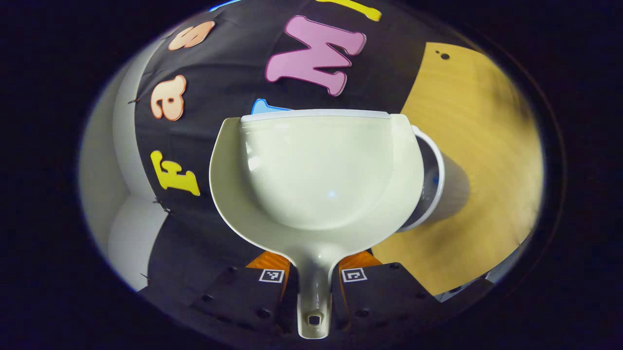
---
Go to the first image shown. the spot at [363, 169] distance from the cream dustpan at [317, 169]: 1.6 inches
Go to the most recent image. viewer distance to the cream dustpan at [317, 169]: 5.2 inches
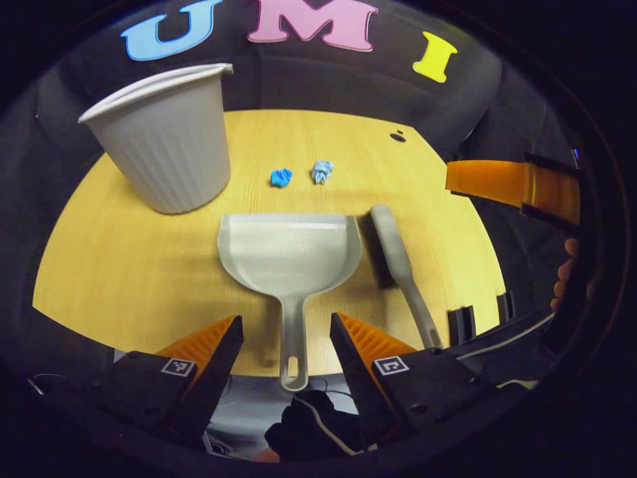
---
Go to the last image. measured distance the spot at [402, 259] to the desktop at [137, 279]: 14.6 inches
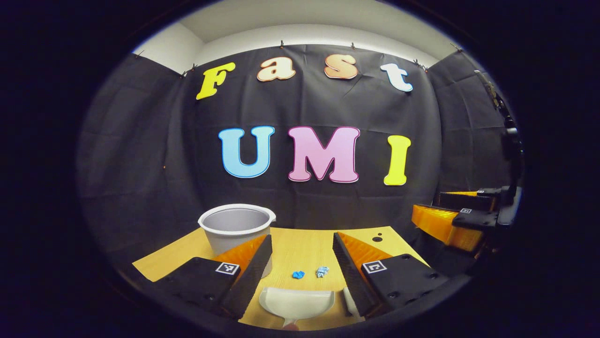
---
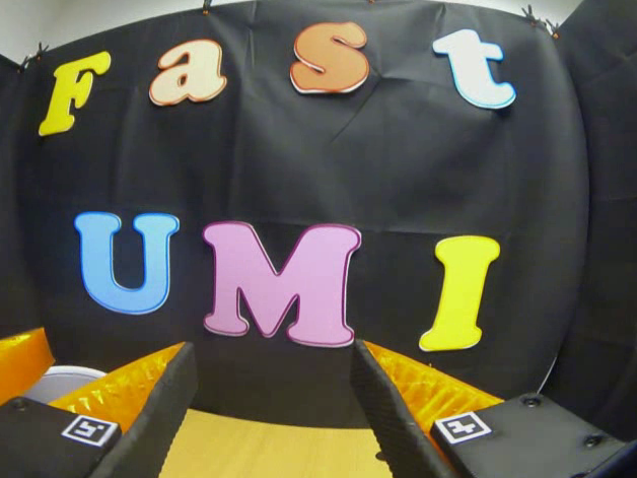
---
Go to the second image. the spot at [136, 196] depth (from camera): 11.0 inches
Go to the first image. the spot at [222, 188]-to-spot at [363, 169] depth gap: 0.8 inches
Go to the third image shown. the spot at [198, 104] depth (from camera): 24.1 inches
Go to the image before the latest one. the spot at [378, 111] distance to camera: 21.7 inches
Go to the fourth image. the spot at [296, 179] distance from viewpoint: 23.3 inches
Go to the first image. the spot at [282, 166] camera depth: 5.3 inches
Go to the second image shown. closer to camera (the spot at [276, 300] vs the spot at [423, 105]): the spot at [276, 300]
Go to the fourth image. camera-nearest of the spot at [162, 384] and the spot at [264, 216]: the spot at [162, 384]
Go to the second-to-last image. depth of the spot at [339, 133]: 22.6 inches
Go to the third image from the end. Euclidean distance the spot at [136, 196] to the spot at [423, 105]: 31.2 inches
